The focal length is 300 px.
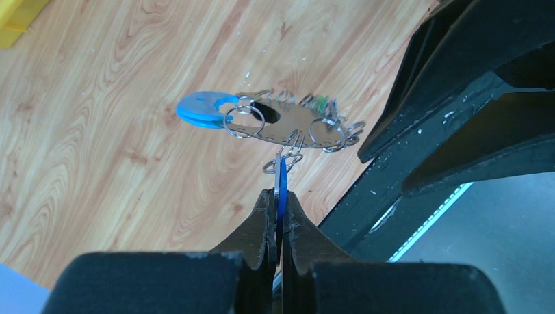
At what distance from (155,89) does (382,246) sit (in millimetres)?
406

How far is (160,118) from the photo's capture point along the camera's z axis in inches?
16.92

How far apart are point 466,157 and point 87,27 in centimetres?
47.4

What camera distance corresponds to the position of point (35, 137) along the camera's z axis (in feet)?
1.491

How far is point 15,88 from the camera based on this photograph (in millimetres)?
437

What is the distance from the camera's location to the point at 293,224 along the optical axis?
0.311ft

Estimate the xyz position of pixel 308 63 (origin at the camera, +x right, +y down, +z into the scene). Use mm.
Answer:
(41, -124, 393)

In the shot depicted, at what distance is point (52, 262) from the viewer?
0.514 meters

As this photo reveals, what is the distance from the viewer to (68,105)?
0.436 m

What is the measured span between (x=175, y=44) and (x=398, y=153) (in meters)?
0.341

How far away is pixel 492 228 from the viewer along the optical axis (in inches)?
16.80

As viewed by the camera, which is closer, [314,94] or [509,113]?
[509,113]

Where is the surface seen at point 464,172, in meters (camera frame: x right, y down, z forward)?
(0.087, 0.007, 0.135)

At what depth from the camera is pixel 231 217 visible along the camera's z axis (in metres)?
0.462

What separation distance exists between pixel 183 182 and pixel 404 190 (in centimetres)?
35.6

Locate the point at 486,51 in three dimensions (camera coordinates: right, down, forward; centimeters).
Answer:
(6.7, -3.4, 9.3)

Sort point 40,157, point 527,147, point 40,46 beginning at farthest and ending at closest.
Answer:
point 40,157, point 40,46, point 527,147

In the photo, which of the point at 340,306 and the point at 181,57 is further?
the point at 181,57

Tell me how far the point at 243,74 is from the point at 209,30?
0.237 ft

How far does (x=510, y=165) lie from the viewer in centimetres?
12.2

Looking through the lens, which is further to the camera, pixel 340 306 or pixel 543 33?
pixel 543 33

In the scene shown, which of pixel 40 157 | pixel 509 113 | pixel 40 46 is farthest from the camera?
pixel 40 157

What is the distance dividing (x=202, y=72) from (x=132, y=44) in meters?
0.103
